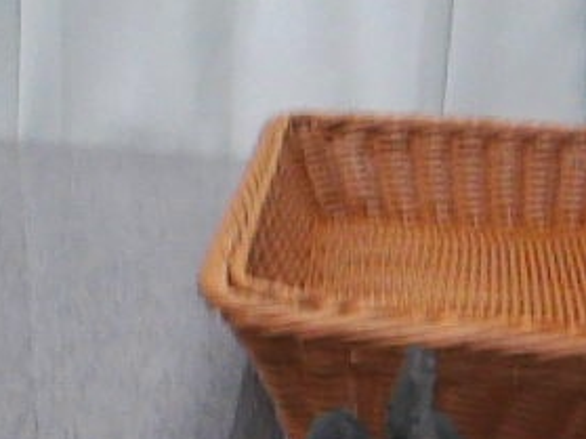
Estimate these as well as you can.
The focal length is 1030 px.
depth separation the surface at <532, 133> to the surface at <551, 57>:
158 mm
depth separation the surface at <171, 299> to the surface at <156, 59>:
287 mm
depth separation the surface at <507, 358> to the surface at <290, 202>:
226 mm
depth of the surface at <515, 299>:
485 mm
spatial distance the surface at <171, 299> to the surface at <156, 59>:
330 mm
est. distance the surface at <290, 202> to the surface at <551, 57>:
331 mm
